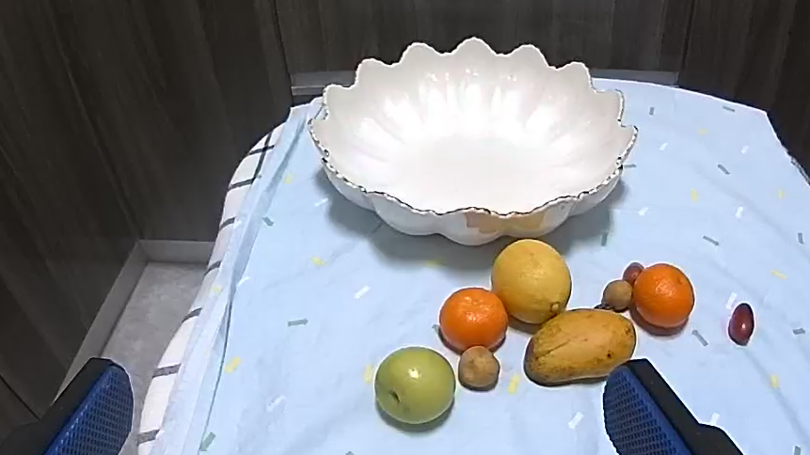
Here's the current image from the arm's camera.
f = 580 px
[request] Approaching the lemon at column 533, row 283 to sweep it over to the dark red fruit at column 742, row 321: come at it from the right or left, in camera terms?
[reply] left
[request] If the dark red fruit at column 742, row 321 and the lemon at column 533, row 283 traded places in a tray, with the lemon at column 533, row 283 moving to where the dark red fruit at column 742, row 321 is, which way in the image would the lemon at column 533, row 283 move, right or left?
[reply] right
